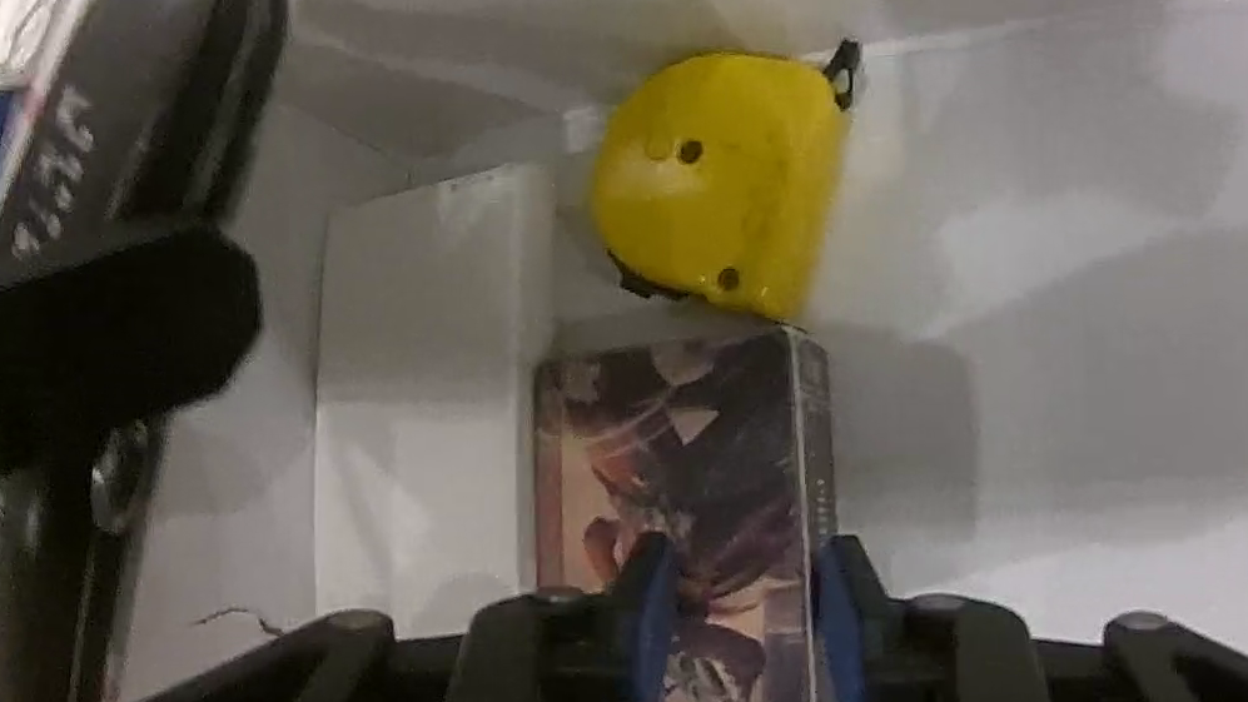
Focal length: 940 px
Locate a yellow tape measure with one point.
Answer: (x=722, y=183)
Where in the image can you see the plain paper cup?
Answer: Not in the image.
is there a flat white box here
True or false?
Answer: True.
